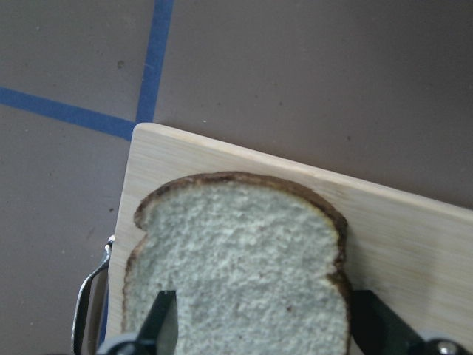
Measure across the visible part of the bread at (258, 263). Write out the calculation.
Actual span ≈ 9.3 cm
Opposite edges: (127, 263), (342, 263)
Apparent span = 342 - 127 = 215 px
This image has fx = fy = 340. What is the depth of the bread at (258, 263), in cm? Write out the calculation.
Distance from the camera = focal length × actual span / apparent span = 340 × 9.3 / 215 = 14.7 cm
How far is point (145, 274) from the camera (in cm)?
15.4
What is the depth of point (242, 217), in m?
0.14
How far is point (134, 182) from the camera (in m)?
0.17
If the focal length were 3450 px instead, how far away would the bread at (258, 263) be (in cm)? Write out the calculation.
Distance from the camera = focal length × actual span / apparent span = 3450 × 9.3 / 215 = 149.2 cm
